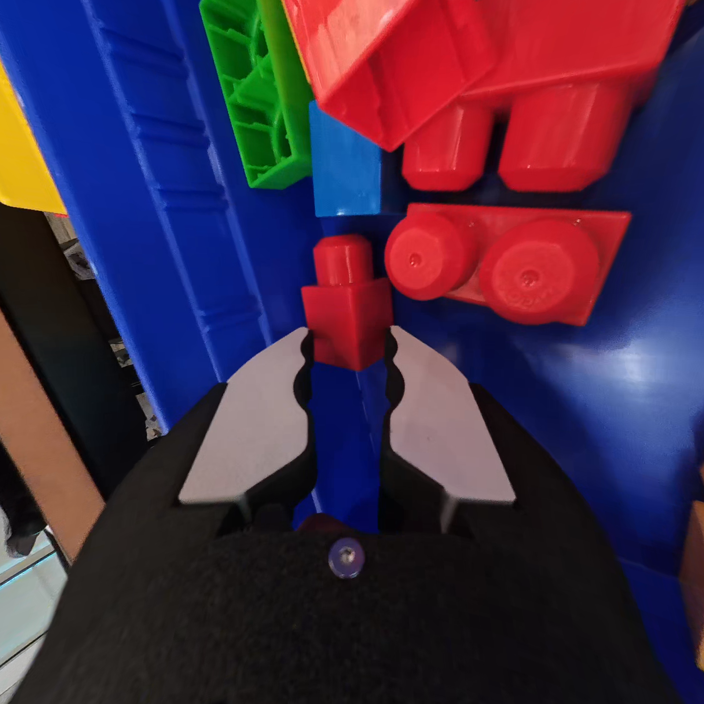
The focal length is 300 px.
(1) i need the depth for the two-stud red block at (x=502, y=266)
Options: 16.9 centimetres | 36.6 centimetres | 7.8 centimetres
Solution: 7.8 centimetres
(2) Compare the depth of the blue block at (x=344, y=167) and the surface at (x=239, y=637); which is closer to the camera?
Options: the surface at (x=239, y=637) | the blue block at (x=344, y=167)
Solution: the surface at (x=239, y=637)
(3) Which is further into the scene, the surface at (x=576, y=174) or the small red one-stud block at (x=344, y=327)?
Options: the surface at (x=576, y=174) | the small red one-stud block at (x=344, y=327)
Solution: the small red one-stud block at (x=344, y=327)
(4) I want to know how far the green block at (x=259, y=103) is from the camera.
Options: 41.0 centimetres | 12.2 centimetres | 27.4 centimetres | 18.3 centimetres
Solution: 12.2 centimetres
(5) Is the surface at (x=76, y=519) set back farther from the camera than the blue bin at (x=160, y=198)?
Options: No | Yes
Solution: Yes
